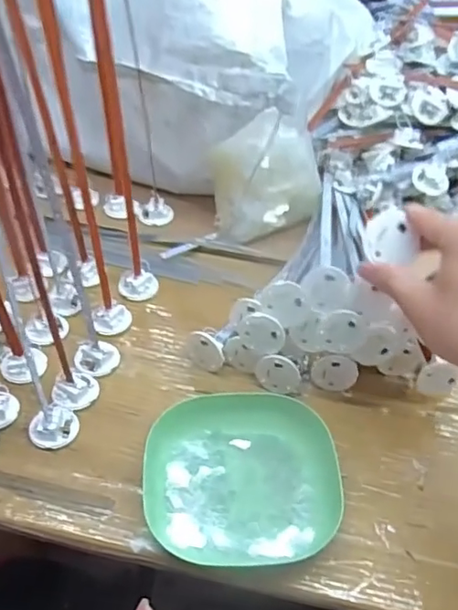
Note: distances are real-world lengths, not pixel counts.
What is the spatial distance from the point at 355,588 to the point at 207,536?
11.0 centimetres

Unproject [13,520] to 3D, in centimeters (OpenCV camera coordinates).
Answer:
(-15.6, 15.6, 38.4)

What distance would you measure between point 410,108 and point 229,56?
236 mm

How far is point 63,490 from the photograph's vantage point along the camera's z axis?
416 mm

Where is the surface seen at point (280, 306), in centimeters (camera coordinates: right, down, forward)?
(4.1, 0.4, 45.4)

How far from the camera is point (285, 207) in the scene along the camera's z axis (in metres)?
0.62

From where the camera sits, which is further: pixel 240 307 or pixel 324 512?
pixel 240 307

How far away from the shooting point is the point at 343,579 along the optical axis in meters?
0.36

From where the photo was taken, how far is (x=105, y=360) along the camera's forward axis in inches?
19.59

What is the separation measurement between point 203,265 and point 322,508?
29.2cm

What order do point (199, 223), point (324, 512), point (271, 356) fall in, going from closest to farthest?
point (324, 512) → point (271, 356) → point (199, 223)

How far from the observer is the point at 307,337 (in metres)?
0.46

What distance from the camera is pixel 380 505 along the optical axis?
0.41 metres

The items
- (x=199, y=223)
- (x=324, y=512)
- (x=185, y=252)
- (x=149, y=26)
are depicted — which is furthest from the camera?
(x=199, y=223)

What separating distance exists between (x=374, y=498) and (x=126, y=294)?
1.021 feet

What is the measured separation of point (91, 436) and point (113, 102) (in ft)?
0.93

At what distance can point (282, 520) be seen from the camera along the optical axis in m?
0.39

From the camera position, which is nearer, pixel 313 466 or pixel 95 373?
pixel 313 466

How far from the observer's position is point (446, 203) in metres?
0.65

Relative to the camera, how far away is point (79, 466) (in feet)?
1.41

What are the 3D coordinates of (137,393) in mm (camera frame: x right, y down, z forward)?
(-80, 80, 485)

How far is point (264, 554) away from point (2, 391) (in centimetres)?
25.6

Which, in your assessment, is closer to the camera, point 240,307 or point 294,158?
point 240,307
